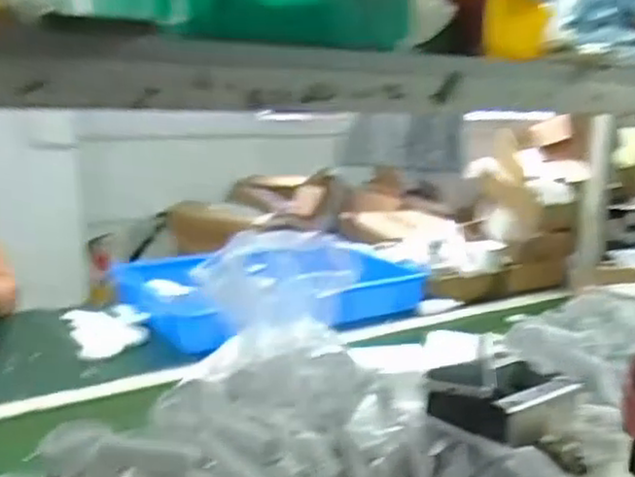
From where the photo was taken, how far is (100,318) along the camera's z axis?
1.33m

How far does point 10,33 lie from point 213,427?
395 mm

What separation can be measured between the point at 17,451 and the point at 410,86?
25.22 inches

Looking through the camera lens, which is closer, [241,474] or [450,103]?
[241,474]

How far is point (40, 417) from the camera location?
37.55 inches

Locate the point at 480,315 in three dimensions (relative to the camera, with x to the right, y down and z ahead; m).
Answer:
(0.346, 0.163, 1.488)

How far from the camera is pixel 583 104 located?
2.978 ft

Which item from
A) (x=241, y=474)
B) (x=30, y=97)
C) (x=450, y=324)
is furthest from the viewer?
(x=450, y=324)

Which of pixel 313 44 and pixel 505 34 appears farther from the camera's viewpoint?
pixel 505 34

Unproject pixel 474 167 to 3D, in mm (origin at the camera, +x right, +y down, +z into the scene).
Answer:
(370, -166, 1690)

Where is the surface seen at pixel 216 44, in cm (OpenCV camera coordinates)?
(-8.5, -16.3, 63.0)

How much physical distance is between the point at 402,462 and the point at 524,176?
1028 mm

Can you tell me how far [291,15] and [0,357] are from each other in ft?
2.71

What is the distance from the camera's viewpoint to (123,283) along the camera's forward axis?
4.689 feet

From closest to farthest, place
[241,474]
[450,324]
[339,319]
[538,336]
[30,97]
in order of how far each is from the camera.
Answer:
[30,97]
[241,474]
[538,336]
[339,319]
[450,324]

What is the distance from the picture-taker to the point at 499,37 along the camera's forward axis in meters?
0.83

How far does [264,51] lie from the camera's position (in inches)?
25.93

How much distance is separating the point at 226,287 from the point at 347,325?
1.317ft

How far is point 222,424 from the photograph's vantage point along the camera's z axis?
715mm

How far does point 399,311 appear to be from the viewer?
1.45 metres

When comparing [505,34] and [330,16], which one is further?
[505,34]

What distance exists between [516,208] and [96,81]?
4.085 ft

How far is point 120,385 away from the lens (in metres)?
1.02
